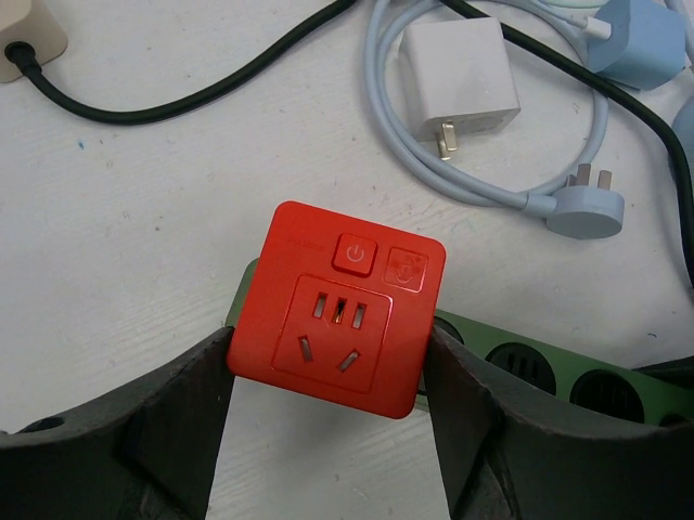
Query: A laser rangefinder at the camera fires one pulse that strikes both the white charger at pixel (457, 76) and the red plug. Does the reflection off the white charger come back earlier?
Result: No.
Query: Suppose someone at the camera is told the green power strip is rightward of the white charger. Were they told the truth?
Result: Yes.
Query: Sweeping the white charger closer to the red plug: fingers go on which side of the white charger, right or left, in the camera view?
Result: Right.
Query: If the arm picks up objects in order from the left of the image to the right, which does it grab first, the green power strip or the red plug?
Result: The red plug.
Query: Would the red plug take up more of the picture if it were relocated to the green power strip's position?
Result: No.
